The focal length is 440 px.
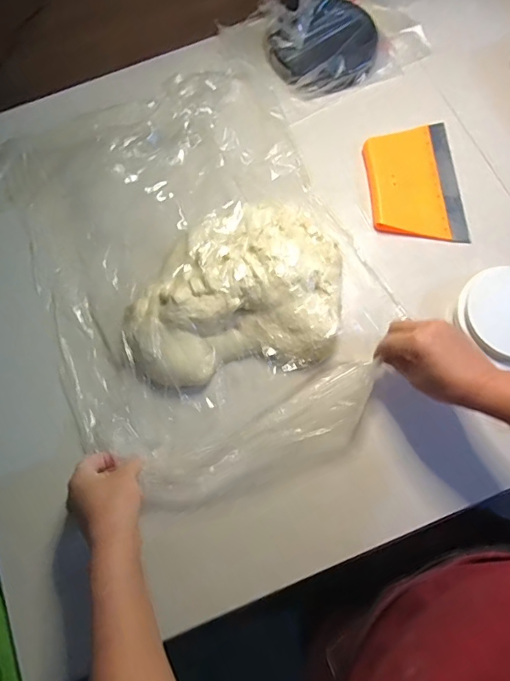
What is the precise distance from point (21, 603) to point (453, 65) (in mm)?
964

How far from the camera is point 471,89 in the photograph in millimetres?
691

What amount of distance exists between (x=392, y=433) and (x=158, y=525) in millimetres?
302

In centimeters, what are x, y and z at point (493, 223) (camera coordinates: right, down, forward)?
(33.8, -16.6, 63.0)

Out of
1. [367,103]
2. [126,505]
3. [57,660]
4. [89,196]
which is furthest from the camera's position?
[367,103]

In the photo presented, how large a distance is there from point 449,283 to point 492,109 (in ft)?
1.000

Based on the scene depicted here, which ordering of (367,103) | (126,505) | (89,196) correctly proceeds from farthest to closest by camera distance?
1. (367,103)
2. (89,196)
3. (126,505)

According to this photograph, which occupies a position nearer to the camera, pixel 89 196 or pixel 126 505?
pixel 126 505

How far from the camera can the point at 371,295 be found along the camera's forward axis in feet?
1.964

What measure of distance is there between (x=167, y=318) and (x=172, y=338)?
0.025 m

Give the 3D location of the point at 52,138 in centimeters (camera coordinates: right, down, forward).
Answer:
(-29.3, -29.2, 64.3)

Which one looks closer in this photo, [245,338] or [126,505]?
[126,505]

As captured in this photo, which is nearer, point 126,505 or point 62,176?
point 126,505

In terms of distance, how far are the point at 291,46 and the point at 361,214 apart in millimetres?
312

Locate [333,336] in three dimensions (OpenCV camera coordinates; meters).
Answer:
(0.095, -0.005, 0.541)

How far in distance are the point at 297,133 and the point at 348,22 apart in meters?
0.214

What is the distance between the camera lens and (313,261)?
0.567 meters

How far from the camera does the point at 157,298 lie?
56.2 cm

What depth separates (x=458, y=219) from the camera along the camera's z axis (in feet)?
2.084

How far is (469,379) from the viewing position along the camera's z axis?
0.449 metres

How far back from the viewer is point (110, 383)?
58.2cm

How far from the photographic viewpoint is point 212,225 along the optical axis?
57.8cm

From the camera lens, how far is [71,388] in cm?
58.0
